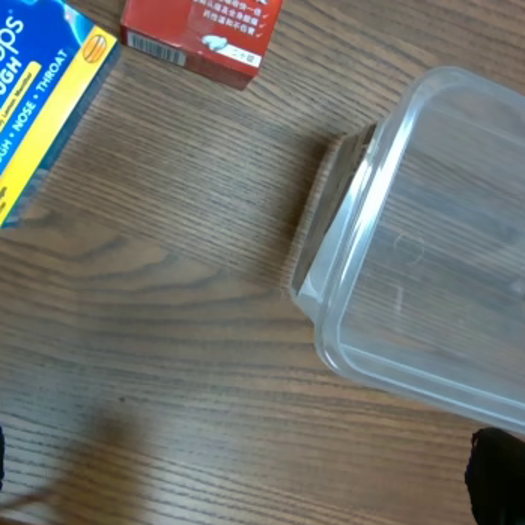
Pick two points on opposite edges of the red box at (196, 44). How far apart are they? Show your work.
Real size ≈ 7.3 cm
Edges: (128, 44), (268, 44)
Apparent size = 268 - 128 = 140 px
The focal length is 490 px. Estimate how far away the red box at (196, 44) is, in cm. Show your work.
Depth = focal length · real size / apparent size = 490 · 7.3 / 140 = 25.6 cm
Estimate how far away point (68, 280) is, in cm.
27.6
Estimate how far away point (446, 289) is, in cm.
31.2
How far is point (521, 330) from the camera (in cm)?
32.5
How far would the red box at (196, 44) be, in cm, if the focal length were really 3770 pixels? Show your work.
Depth = focal length · real size / apparent size = 3770 · 7.3 / 140 = 196.6 cm
